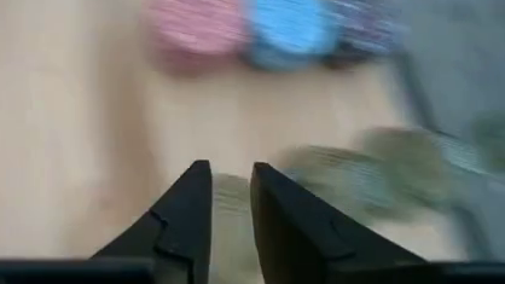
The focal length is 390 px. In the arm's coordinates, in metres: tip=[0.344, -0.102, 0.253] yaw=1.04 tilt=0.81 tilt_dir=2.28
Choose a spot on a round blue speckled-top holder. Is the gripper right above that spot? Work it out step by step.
Round blue speckled-top holder: pixel (289, 17)
Going straight down, the gripper lands at: (109, 247)
Gap right in the picture ≈ 0.078 m
Gap up in the picture ≈ 0.130 m
Picture right, in the arm's axes = (cos(yaw), sin(yaw)) = (cos(1.04), sin(1.04)) = (0.506, 0.862)
Picture up, in the arm's axes = (-sin(yaw), cos(yaw)) = (-0.862, 0.506)
Move = gap right × picture right + gap up × picture up = 0.078 × (0.506, 0.862) + 0.130 × (-0.862, 0.506) = (-0.073, 0.133) m
New position = tip + move = (0.344, -0.102) + (-0.073, 0.133) = (0.271, 0.031) m
Distance to move = √((-0.073)² + 0.133²) = 0.152 m
Lined up (within 0.02 m)? 0.152 ≥ 0.02, so no
